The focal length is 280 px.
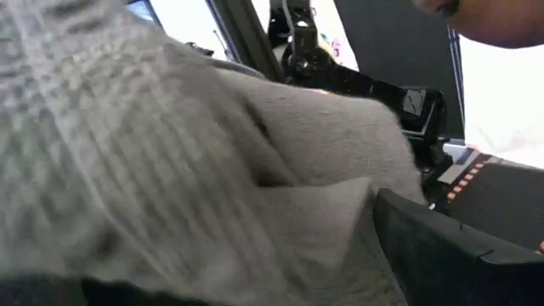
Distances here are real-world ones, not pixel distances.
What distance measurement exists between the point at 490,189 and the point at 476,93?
0.503m

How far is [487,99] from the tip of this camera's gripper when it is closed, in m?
1.740

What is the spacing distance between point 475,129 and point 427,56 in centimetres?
49.7

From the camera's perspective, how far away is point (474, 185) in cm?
139.8

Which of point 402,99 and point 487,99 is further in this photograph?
point 487,99

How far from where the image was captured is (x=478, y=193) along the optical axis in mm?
1346

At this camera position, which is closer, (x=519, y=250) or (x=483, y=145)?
(x=519, y=250)

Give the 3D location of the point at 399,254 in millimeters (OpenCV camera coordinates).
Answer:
(40, 31, 87)

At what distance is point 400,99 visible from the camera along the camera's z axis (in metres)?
0.442

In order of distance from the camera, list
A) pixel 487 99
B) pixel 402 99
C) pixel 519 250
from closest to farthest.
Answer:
pixel 519 250 < pixel 402 99 < pixel 487 99

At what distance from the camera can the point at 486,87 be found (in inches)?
54.95

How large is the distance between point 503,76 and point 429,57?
1.151ft

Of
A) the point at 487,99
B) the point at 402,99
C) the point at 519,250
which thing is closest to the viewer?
the point at 519,250

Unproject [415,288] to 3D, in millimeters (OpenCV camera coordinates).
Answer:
(41, 39, 79)

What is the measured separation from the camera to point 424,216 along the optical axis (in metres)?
0.079

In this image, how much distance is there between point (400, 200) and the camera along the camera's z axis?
0.092m

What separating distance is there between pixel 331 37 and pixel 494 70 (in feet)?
3.059

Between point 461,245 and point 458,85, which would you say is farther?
point 458,85

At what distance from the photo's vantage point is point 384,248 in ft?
0.315

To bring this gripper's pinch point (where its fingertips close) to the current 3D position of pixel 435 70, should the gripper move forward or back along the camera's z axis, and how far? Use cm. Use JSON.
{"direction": "forward", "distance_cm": 139.5}

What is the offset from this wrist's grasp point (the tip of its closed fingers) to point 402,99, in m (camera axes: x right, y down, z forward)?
(0.196, -0.109, 0.332)

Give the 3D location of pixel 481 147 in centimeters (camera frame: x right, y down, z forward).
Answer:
(118.9, -4.7, 156.4)

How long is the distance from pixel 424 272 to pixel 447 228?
1.4 centimetres

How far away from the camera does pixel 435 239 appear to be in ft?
0.229

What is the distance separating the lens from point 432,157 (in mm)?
447

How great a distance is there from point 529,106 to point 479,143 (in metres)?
0.294
